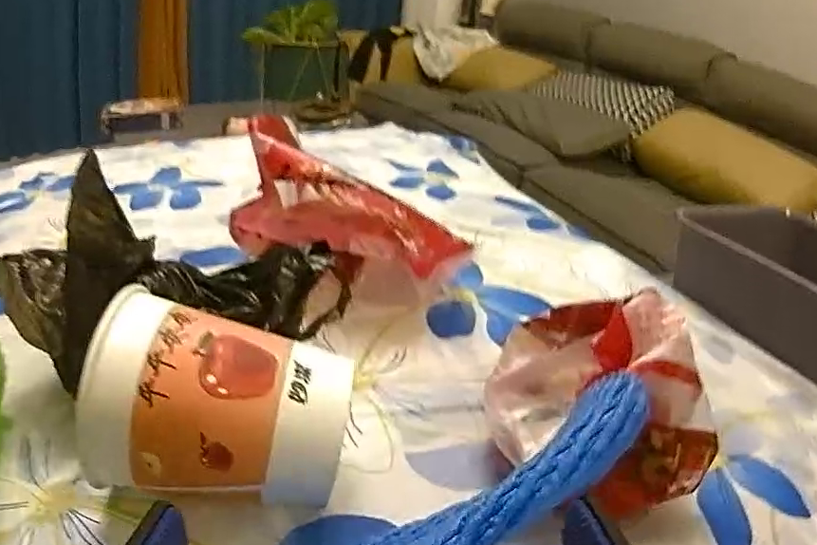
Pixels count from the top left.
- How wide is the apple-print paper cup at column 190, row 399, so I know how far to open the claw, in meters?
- 0.052 m
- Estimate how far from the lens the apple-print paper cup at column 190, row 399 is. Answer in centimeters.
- 15.6 cm
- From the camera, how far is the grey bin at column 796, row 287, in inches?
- 10.7 in
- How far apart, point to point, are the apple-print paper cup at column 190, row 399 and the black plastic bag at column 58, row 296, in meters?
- 0.089 m
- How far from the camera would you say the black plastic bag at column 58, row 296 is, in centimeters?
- 19.8 cm
